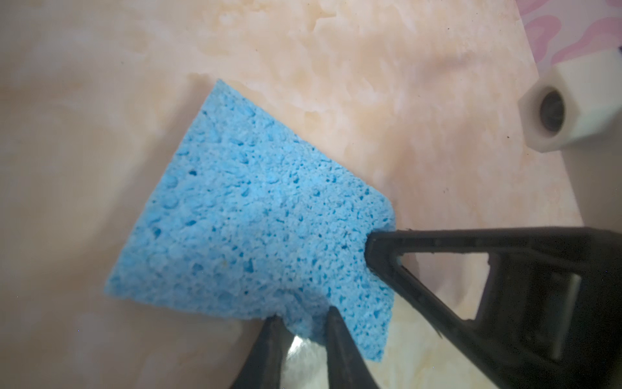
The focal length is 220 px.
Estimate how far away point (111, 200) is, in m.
0.077
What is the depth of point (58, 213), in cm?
7.1
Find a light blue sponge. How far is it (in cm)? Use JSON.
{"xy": [256, 216], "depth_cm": 9.1}
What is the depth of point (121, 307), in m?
0.075
